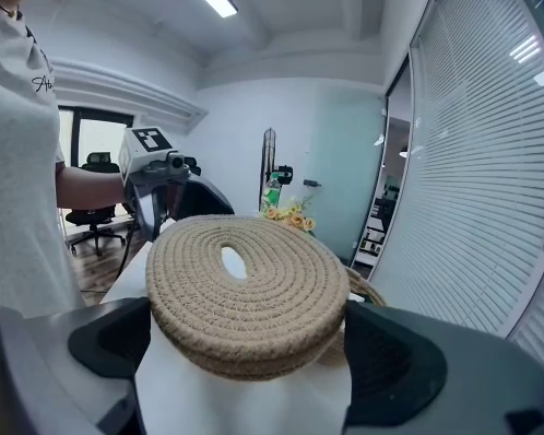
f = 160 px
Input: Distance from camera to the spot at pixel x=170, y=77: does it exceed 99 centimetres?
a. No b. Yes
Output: b
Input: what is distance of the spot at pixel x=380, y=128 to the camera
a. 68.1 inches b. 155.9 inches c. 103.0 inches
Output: a
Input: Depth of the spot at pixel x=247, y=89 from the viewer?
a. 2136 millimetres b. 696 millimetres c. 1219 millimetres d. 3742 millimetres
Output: a
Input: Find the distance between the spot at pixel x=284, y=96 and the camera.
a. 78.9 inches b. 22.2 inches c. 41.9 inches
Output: a
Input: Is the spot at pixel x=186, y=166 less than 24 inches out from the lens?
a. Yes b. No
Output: a
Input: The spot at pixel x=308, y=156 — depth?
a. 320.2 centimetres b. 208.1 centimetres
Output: b
